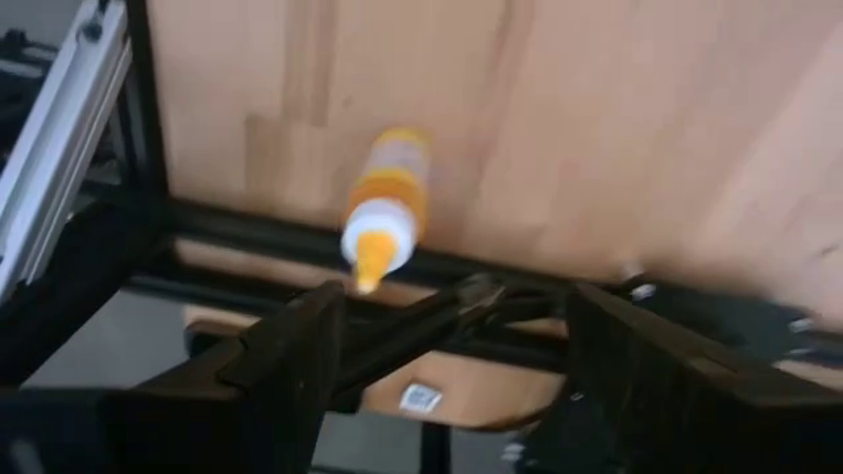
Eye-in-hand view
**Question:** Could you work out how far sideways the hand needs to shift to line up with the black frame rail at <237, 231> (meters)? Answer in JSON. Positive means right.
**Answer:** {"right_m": -0.128}

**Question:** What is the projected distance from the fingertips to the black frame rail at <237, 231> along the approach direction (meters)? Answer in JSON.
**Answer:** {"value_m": 0.157}

